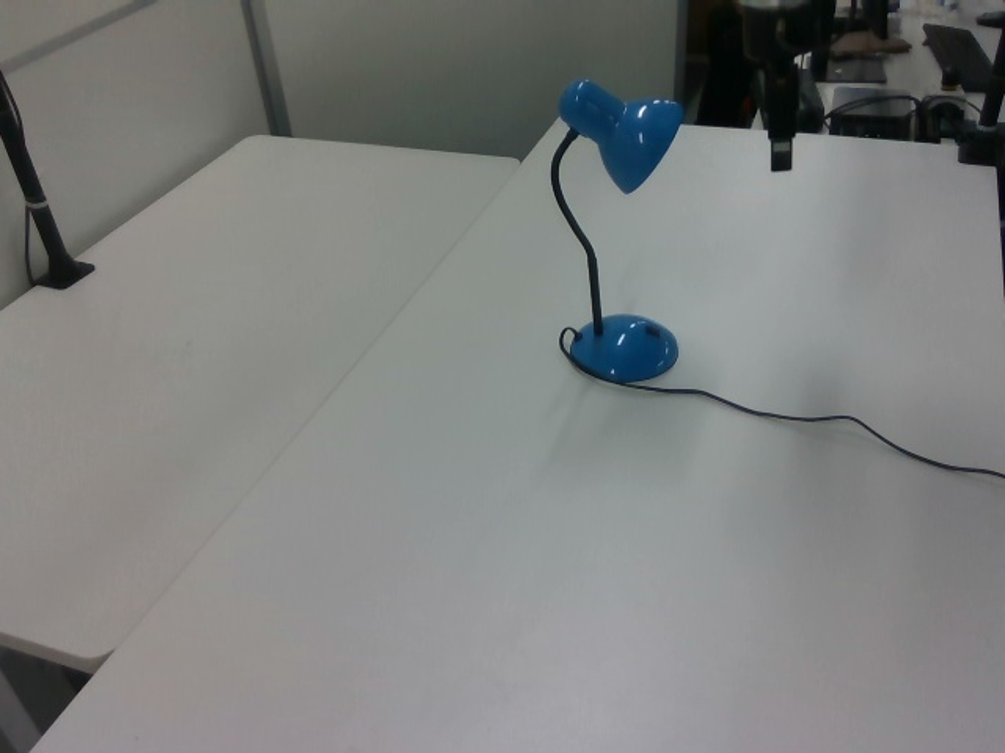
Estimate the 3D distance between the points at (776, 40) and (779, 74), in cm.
3.5
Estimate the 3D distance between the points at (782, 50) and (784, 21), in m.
0.028
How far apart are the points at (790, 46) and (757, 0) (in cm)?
5.7
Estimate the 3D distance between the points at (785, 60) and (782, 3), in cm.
5.4
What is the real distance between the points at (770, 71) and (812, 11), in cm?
6.6
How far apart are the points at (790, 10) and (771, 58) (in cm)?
4.9
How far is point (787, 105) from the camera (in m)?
0.951
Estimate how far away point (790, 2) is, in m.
0.932
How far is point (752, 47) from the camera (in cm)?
96.7
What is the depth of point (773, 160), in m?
1.010
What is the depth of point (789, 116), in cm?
95.6
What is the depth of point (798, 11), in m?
0.935
